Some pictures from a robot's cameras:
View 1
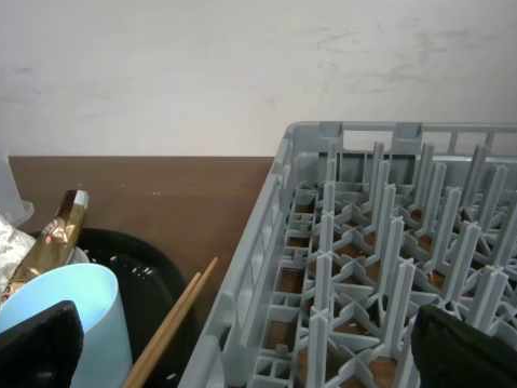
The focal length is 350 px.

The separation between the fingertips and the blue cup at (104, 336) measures 0.163 m.
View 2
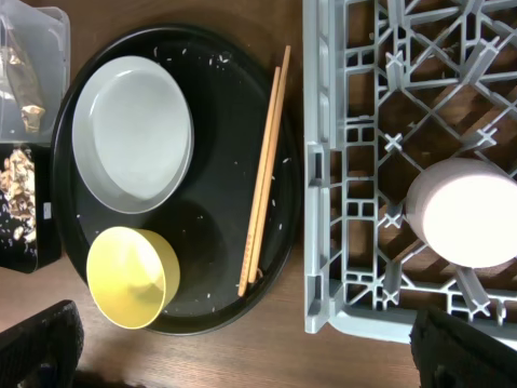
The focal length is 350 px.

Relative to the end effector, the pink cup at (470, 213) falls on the right.
